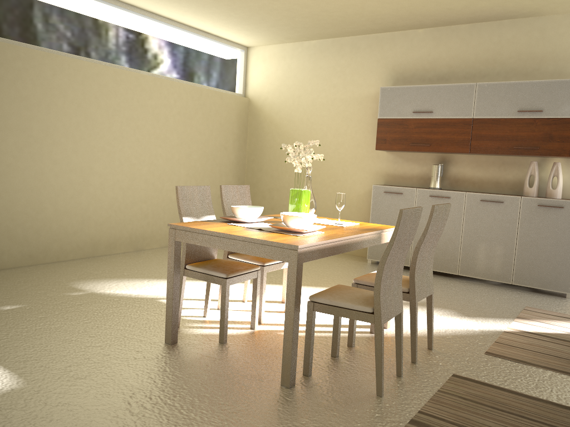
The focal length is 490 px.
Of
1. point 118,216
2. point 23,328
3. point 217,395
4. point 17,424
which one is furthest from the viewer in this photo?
point 118,216

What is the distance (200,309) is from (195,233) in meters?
1.17

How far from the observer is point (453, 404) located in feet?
8.56

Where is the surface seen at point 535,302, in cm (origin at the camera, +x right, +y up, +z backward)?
(247, -88, -486)

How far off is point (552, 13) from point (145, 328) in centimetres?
520

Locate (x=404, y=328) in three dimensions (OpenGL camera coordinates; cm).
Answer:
(93, -89, -382)

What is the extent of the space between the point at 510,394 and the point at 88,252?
461 centimetres

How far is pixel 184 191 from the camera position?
3.51m

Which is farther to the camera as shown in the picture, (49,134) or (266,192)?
(266,192)

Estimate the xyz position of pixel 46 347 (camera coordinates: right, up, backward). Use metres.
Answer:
(-1.47, -0.83, -3.04)

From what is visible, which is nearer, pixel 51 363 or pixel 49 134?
pixel 51 363

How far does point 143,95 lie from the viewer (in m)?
6.08

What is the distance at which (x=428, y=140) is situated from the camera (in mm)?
5853

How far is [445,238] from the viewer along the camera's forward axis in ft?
19.0

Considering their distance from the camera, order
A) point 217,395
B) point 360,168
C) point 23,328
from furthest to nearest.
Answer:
point 360,168 > point 23,328 > point 217,395

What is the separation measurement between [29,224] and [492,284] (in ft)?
16.5

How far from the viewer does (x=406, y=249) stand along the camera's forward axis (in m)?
2.85

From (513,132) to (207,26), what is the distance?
161 inches

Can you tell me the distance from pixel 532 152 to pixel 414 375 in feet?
11.0

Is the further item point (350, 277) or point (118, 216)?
point (118, 216)

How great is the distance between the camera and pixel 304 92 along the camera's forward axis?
23.6 feet

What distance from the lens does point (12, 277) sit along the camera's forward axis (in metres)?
4.66

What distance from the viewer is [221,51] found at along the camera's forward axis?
7.29 m
